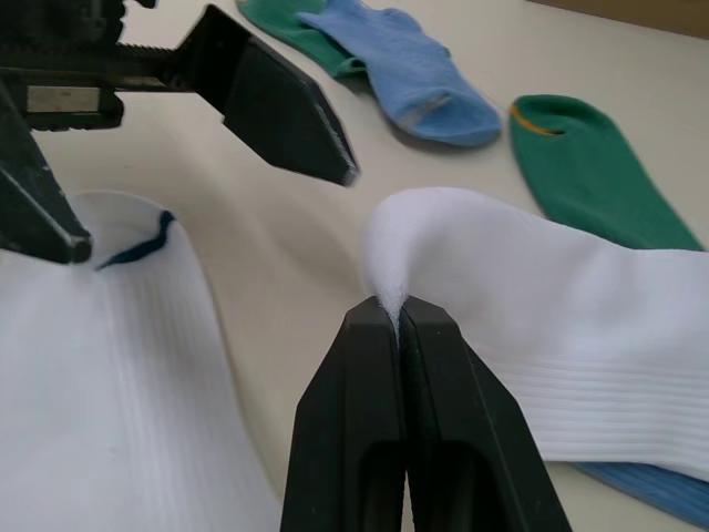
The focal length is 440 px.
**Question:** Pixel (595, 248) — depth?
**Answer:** approximately 156 millimetres

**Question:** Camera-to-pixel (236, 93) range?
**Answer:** approximately 153 millimetres

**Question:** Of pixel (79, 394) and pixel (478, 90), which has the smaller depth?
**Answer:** pixel (79, 394)

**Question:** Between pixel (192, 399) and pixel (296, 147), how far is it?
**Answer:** approximately 96 millimetres

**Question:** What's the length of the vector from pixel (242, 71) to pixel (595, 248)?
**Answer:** approximately 140 millimetres

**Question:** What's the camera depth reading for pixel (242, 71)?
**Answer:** approximately 148 millimetres

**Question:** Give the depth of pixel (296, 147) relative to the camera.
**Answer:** approximately 145 millimetres

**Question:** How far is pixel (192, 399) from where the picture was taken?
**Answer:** approximately 155 millimetres

